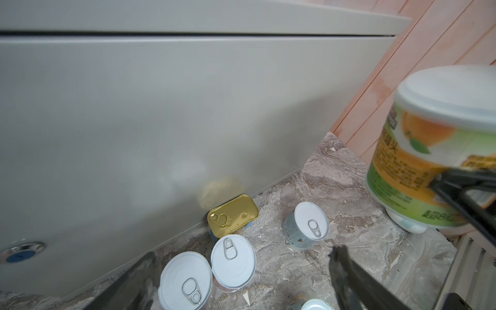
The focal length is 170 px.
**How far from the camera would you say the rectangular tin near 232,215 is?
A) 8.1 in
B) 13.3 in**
B

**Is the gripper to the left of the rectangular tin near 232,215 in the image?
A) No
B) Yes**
A

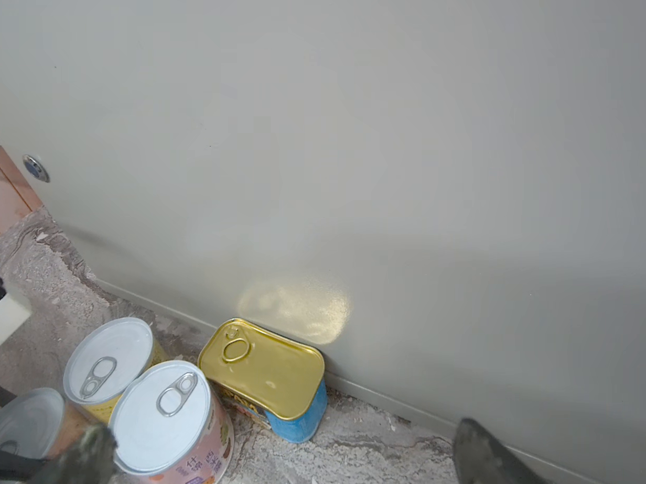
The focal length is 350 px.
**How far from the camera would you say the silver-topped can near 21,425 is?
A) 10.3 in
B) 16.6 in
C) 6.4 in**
A

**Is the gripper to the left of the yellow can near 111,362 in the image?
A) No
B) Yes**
A

